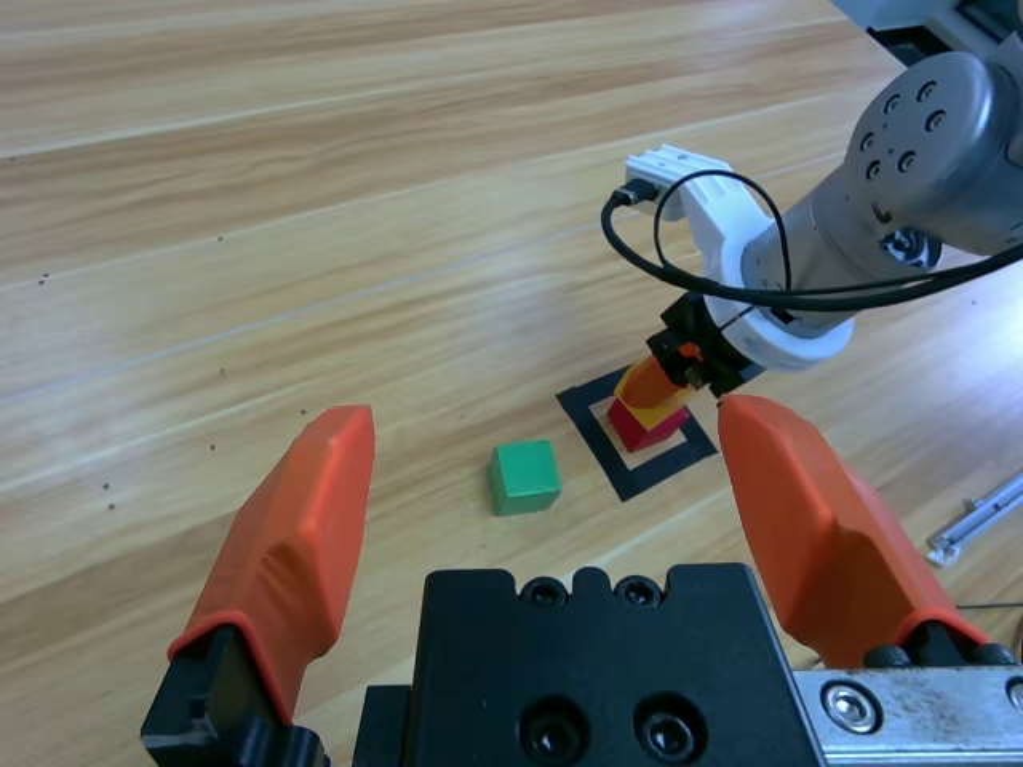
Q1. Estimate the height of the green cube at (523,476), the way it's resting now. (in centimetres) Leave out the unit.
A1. 4.1

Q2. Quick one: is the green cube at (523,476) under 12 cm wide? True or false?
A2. true

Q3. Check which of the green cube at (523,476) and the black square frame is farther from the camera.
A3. black square frame

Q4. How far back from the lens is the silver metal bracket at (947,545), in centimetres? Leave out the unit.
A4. 50.7

